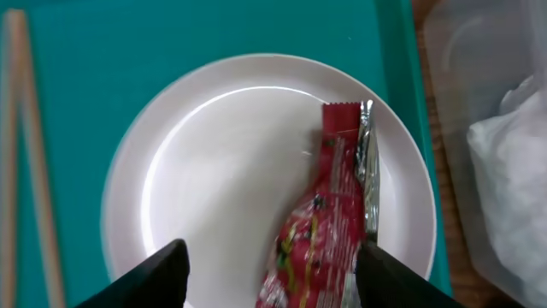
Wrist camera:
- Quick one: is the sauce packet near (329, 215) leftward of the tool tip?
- nope
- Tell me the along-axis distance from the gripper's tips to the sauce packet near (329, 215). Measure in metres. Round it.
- 0.05 m
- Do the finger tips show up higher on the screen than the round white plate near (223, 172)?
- nope
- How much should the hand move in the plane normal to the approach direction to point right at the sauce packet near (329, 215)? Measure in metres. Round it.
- right by 0.03 m, down by 0.02 m
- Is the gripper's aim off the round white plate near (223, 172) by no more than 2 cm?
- nope
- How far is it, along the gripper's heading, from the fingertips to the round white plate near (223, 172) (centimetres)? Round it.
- 9 cm
